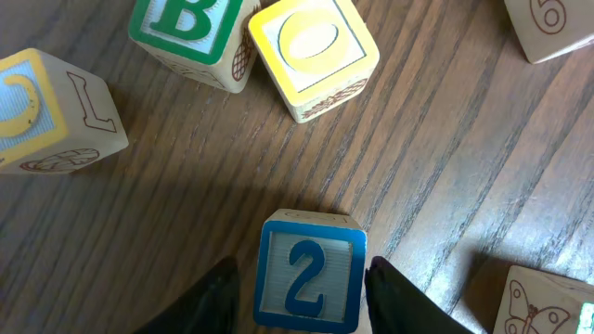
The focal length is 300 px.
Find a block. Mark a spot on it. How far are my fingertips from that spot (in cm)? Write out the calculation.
Where the fingertips would meet: at (296, 274), depth ≈ 9.5 cm
Block: at (316, 46), depth ≈ 8.5 cm
Ahead = object depth - fingertip depth = 8.5 - 9.5 = -1.0 cm
Right of the fingertips ≈ 0.6 cm
Down from the fingertips ≈ -6.8 cm
Straight-line distance = sqrt(ahead^2 + right^2 + down^2) = sqrt((-1.0)^2 + 0.6^2 + (-6.8)^2) = 6.9 cm
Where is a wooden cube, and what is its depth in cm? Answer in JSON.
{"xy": [192, 32], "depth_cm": 8.7}
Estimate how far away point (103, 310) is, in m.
0.12
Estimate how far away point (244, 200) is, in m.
0.12
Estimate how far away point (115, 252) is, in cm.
11.6
